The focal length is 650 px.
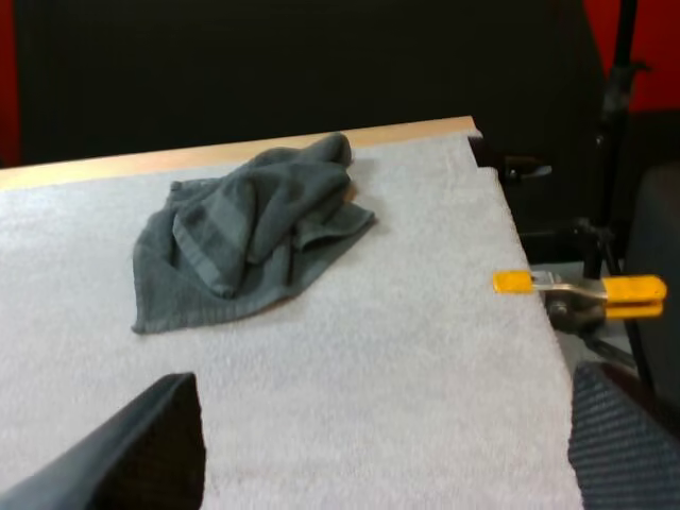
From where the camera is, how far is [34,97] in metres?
1.338

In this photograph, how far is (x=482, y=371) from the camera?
52.3 centimetres

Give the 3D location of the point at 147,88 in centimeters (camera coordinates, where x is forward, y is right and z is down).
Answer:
(131.1, -40.4, -35.5)

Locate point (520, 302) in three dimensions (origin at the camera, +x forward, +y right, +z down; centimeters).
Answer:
(57.8, 15.3, 3.3)

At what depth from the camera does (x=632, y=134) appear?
4.162ft

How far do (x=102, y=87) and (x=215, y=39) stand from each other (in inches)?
10.11

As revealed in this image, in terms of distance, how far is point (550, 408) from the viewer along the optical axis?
0.488 meters

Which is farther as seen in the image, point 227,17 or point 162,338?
point 227,17

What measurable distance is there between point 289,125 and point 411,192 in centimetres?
66.5

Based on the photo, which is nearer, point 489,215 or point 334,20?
point 489,215

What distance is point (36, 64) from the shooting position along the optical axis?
130.4cm

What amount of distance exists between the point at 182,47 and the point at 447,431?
103.7 cm

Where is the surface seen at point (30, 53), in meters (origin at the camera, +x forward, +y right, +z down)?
(1.295, -0.631, -0.420)

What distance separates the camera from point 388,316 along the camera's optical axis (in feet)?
1.918

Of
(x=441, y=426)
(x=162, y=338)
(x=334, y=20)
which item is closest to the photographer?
(x=441, y=426)

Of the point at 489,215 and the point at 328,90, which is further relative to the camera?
the point at 328,90

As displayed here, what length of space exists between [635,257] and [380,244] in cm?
70.3

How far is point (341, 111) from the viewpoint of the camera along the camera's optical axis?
131.2 centimetres

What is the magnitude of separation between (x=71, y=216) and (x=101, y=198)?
1.69 inches

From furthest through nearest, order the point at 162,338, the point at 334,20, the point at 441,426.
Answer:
the point at 334,20
the point at 162,338
the point at 441,426

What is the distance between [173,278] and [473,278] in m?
0.288

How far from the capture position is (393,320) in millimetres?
579

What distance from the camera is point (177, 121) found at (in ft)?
4.398
